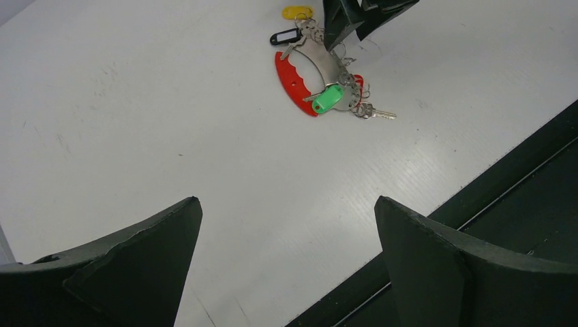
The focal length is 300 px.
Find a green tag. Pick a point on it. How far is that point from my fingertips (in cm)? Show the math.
Where the fingertips would meet: pixel (289, 202), depth: about 14.9 cm
Green tag: pixel (329, 99), depth: about 40.3 cm
Ahead = object depth - fingertip depth = 40.3 - 14.9 = 25.4 cm
Right of the fingertips: about 5.2 cm
Down from the fingertips: about -10.9 cm
Straight-line distance = sqrt(ahead^2 + right^2 + down^2) = sqrt(25.4^2 + 5.2^2 + (-10.9)^2) = 28.1 cm
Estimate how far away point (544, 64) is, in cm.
37.7
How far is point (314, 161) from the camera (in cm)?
40.0
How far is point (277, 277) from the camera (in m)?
0.38
